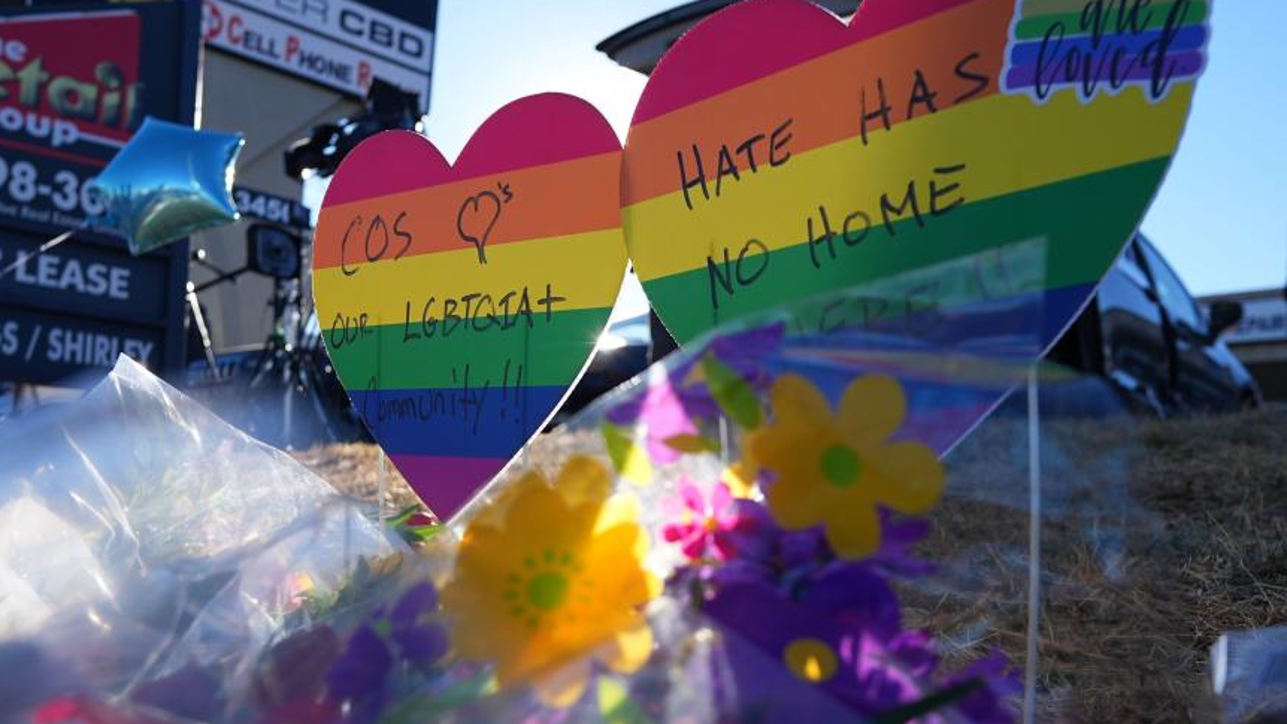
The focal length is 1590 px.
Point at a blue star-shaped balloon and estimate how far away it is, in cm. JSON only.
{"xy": [167, 184], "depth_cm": 403.1}
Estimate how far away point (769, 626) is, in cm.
135.6
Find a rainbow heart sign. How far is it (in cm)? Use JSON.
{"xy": [926, 127], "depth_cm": 173.2}
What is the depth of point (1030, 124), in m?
1.67
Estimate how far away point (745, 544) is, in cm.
137.1
